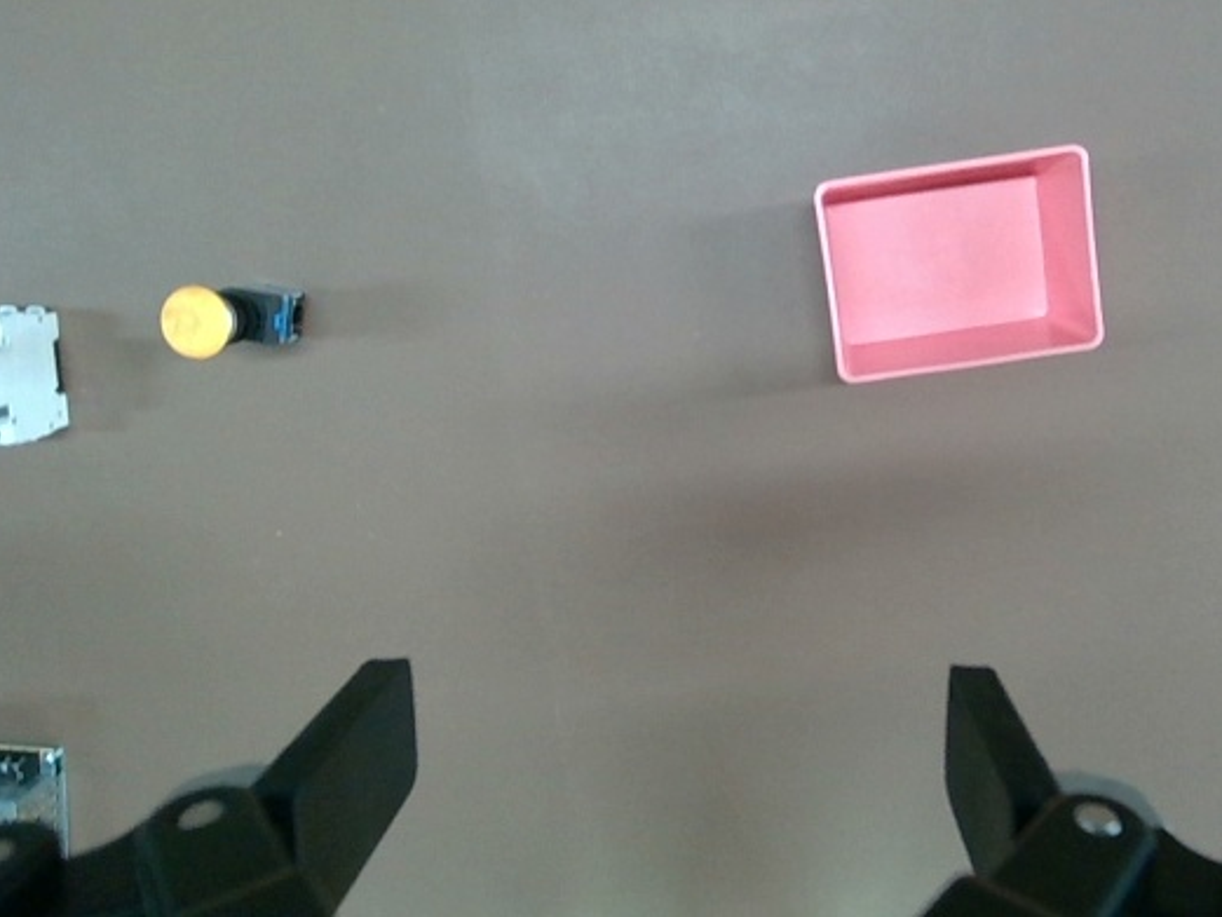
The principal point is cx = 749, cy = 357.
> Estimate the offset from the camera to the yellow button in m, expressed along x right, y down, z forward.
[-0.300, -0.021, 0.490]
